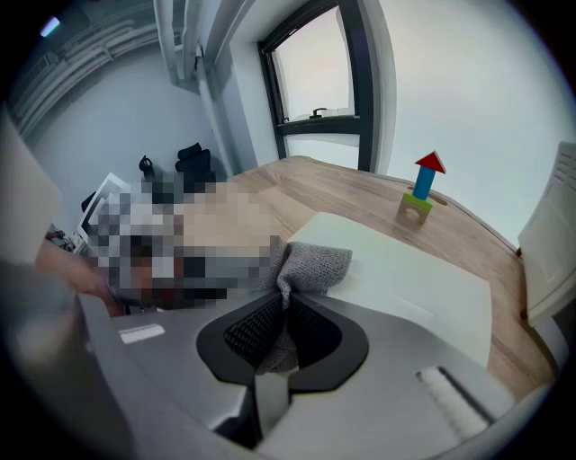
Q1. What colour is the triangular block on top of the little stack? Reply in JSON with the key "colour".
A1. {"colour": "red"}

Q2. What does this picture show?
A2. A gripper holds a piece of grey fabric over a wooden table with a pale flat board and a small stack of toy blocks on it, near a window.

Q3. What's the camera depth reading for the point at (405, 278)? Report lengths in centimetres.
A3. 9.6 centimeters

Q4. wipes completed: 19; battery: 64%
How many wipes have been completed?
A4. 19 wipes have been completed.

